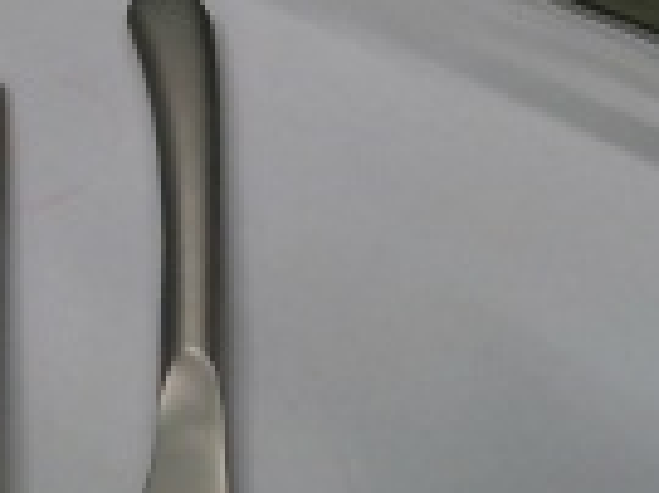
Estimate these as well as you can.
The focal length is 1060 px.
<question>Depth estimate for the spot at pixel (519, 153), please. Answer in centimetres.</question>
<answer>About 21.8 cm.</answer>
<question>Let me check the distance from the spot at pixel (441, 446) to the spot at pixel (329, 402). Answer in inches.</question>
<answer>About 0.7 in.</answer>
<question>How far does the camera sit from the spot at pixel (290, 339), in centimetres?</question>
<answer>About 19.1 cm.</answer>
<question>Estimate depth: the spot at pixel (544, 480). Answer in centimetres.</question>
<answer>About 17.6 cm.</answer>
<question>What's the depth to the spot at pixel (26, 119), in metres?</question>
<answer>About 0.226 m.</answer>
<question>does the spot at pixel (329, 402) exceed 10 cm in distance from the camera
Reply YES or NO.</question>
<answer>YES.</answer>
